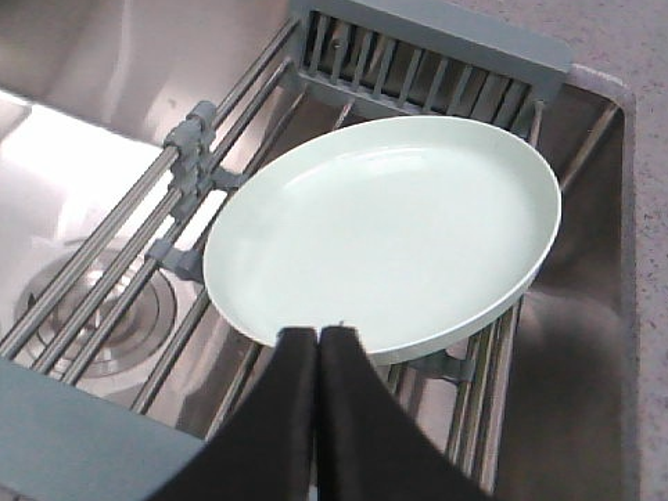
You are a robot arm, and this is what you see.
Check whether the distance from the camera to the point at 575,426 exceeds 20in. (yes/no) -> No.
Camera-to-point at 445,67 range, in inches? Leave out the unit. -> 18.1
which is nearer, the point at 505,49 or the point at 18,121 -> point at 505,49
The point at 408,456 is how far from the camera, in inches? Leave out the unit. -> 3.1
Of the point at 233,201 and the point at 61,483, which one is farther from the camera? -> point at 233,201
